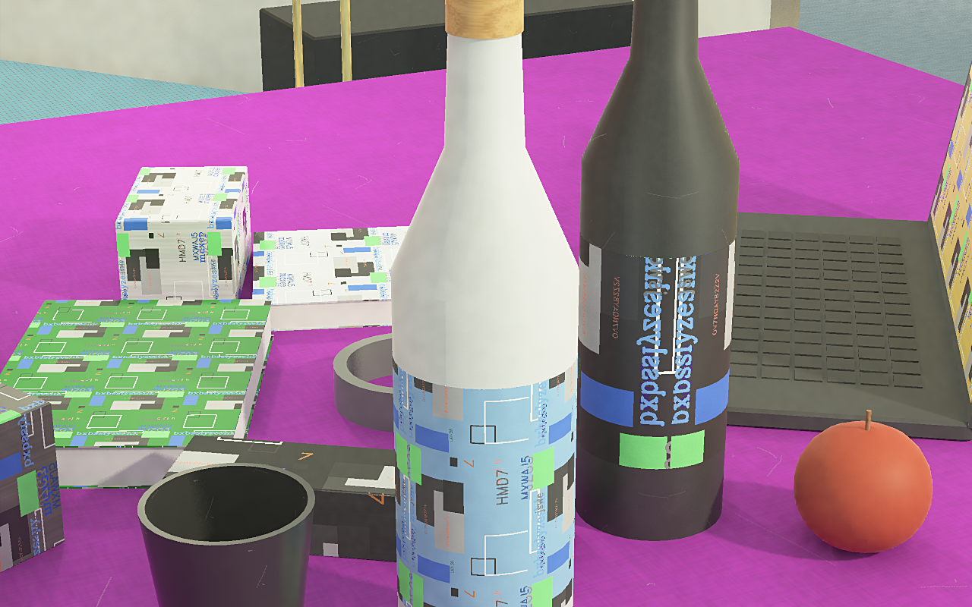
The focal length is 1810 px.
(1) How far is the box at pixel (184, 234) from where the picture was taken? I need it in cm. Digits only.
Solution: 116.9
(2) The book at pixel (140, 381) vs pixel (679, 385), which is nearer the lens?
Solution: pixel (679, 385)
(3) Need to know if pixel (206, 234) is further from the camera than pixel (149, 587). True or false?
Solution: true
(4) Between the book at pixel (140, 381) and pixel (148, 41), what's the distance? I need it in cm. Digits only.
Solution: 331.4
